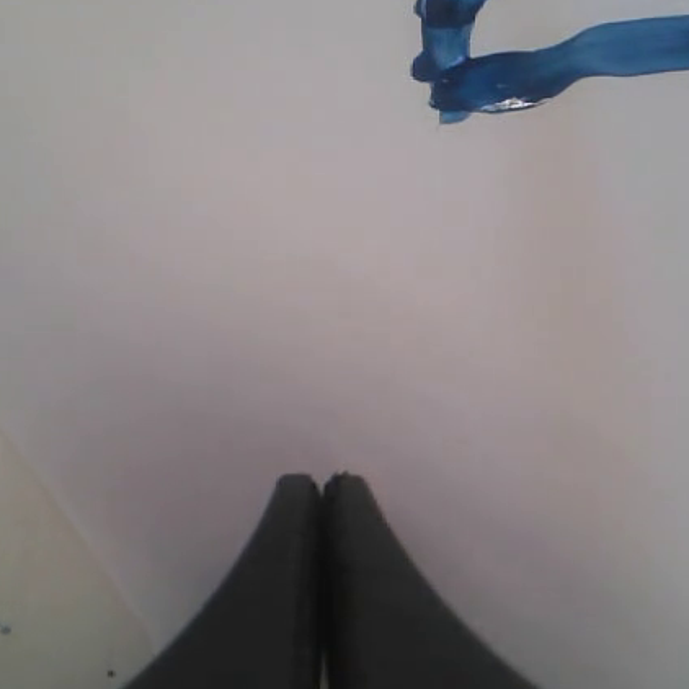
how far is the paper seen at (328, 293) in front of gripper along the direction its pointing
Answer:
0.046 metres
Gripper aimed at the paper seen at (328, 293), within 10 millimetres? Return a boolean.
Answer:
false
